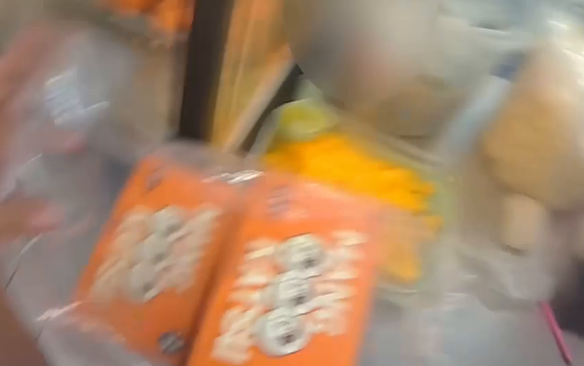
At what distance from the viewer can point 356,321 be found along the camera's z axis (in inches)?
11.74

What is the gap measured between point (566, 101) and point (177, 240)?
560 mm

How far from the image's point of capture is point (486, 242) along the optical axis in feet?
1.809

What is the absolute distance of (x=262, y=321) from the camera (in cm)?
28.8

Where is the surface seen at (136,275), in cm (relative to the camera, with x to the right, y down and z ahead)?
(-13.4, 8.2, 34.8)

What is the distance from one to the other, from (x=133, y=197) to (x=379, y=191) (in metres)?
0.310

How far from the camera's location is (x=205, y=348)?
10.83 inches

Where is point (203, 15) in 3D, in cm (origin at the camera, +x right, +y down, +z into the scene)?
(-7.1, -13.1, 31.7)

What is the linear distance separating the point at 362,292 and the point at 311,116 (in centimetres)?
34.3

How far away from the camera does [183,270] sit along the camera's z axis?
0.357 meters

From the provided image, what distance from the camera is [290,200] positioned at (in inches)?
13.08

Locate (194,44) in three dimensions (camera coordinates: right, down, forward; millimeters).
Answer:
(-83, -114, 341)

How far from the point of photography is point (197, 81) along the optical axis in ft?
1.204

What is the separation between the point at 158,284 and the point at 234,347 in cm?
10.3

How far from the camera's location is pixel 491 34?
1.838 feet

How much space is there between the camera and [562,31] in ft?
1.684
